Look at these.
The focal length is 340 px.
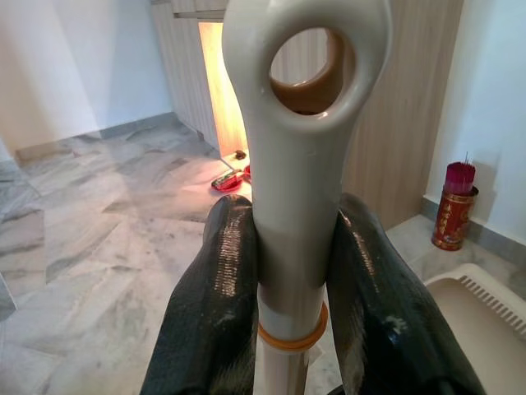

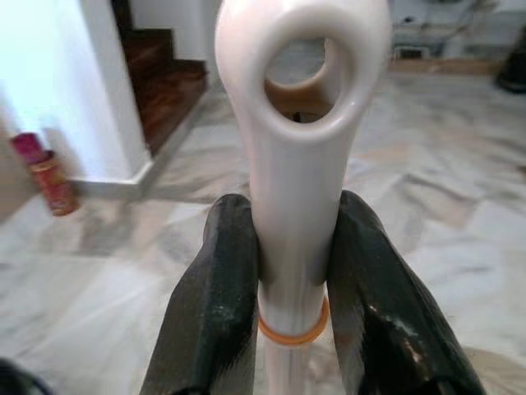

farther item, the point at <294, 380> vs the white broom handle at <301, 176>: The point at <294, 380>
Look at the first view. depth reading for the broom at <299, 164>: 0.07 metres
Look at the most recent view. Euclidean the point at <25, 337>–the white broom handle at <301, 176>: 1.07 metres
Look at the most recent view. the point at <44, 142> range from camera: 1.17 metres
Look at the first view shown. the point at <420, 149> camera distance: 1.13 metres
